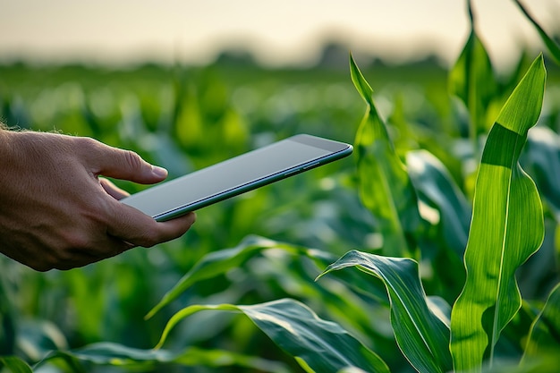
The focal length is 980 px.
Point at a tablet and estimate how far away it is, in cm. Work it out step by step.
Position in the image: (237, 175)
Edges: (123, 202), (350, 145)
Apparent span = sqrt((350 - 123)**2 + (202 - 145)**2) = 234 px
True span ~ 19.4 cm
Distance = focal length * true span / apparent span = 980 * 19.4 / 234 = 81.2 cm
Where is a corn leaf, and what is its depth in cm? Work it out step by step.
Position in the image: (384, 177)
Edges: (352, 57), (403, 256)
Apparent span = sqrt((403 - 352)**2 + (256 - 57)**2) = 205 px
True span ~ 18.2 cm
Distance = focal length * true span / apparent span = 980 * 18.2 / 205 = 87.0 cm
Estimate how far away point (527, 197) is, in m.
0.71
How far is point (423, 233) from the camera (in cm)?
89.0
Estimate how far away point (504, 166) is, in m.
0.70
